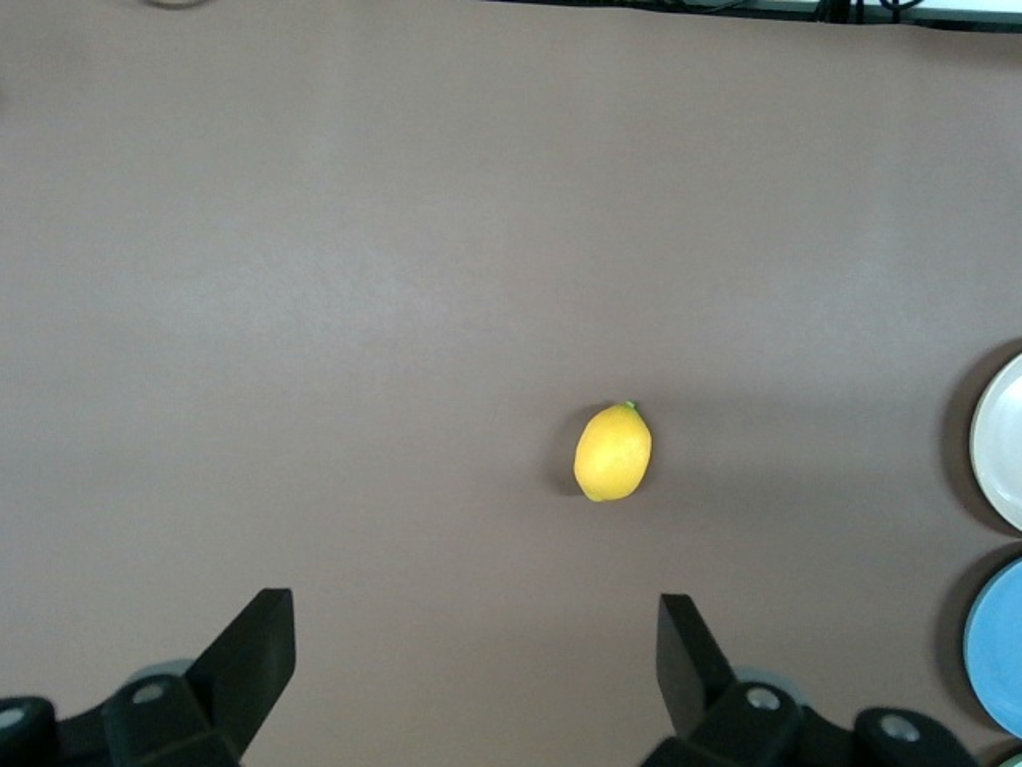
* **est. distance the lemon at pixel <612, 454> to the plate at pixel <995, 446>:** 37.2 cm
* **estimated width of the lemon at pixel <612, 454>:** 7.4 cm
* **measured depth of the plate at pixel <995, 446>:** 57.8 cm
